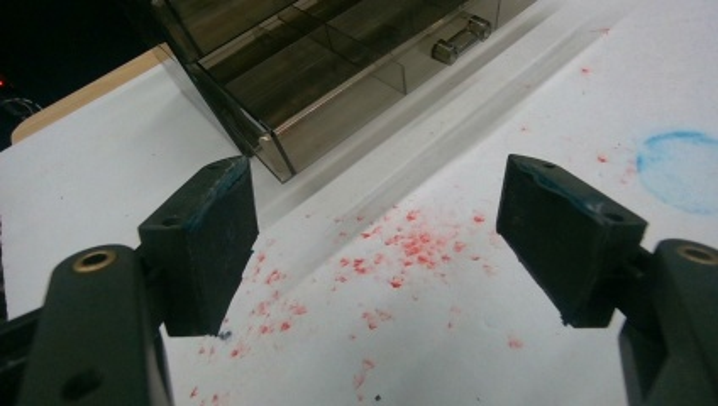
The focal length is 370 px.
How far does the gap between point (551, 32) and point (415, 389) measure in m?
0.242

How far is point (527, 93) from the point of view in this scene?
218mm

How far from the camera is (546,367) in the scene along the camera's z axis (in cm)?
13.3

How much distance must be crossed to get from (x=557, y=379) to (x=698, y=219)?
9.4 centimetres

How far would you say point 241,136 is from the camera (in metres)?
0.205

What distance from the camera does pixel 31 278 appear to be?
0.712ft

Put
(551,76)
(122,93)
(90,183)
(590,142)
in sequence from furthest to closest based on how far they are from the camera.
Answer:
(122,93), (90,183), (551,76), (590,142)

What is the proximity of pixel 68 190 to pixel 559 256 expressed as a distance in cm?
30.8

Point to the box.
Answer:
(280,68)

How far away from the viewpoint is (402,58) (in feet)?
0.572

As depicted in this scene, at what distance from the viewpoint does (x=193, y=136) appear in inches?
10.46

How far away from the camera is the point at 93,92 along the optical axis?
38.1 cm

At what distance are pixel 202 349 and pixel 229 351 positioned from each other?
0.014 metres

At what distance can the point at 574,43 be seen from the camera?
0.774 ft

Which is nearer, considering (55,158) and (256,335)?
(256,335)

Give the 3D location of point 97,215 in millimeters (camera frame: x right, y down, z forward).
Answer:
(-170, 8, 237)

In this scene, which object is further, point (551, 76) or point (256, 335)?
point (551, 76)

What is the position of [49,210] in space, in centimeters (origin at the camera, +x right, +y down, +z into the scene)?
(-21.2, 0.5, 25.0)
